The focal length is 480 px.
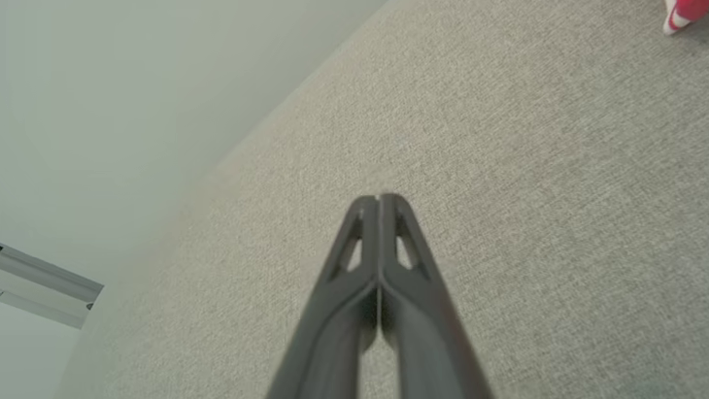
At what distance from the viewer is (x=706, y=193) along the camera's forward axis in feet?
0.51

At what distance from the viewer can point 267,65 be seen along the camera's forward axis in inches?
31.51

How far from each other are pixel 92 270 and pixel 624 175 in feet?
4.02

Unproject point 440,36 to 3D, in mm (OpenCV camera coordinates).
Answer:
(57, -108, 311)

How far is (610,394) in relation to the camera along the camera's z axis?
0.15 metres

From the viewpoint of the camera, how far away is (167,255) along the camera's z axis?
0.51m

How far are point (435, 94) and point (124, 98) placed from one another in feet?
2.37

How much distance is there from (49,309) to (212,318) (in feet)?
2.99

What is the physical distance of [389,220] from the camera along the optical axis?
0.09 metres

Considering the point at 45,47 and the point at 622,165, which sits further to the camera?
the point at 45,47

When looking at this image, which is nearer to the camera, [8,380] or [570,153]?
[570,153]

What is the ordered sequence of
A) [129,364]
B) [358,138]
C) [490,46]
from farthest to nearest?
[129,364]
[358,138]
[490,46]

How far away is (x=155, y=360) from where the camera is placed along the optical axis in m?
0.40

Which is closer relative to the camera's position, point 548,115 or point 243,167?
point 548,115

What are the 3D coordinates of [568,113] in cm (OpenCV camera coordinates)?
(9.3, -3.8, 20.6)

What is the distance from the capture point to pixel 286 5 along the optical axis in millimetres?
729

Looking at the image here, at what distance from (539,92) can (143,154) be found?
2.814 ft

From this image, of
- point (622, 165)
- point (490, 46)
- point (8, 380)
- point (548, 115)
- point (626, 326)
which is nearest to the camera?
point (626, 326)

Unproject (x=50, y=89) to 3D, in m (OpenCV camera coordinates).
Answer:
(-0.524, -0.190, 0.817)

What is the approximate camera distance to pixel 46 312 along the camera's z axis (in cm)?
104.5

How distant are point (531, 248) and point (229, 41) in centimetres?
69.5

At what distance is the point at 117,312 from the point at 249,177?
24.3 centimetres

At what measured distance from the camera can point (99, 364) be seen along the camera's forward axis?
19.61 inches
